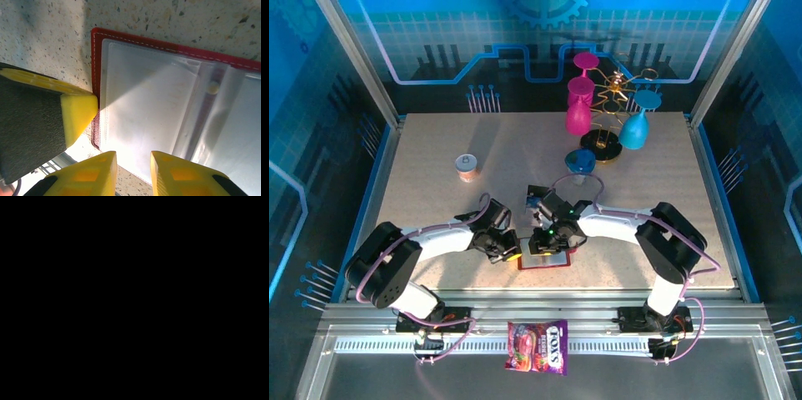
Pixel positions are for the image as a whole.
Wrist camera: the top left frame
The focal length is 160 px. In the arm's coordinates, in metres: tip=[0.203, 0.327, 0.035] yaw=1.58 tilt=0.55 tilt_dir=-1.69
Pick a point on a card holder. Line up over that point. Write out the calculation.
Card holder: pixel (171, 46)
Where the gripper would land: (149, 140)
Offset right in the image ≈ 0.010 m
Offset up in the image ≈ 0.062 m
Image right, in the arm's axes = (cos(yaw), sin(yaw)) = (cos(1.58), sin(1.58)) = (-0.009, 1.000)
Image up, in the arm's axes = (-sin(yaw), cos(yaw)) = (-1.000, -0.009)
Move = offset right × image right + offset up × image up = 0.010 × (-0.009, 1.000) + 0.062 × (-1.000, -0.009) = (-0.062, 0.009) m
Goal = tip + move = (0.203, 0.327) + (-0.062, 0.009) = (0.141, 0.336) m
Length of the move = √((-0.062)² + 0.009²) = 0.063 m
Already lined up (within 0.02 m)? 0.063 ≥ 0.02, so no
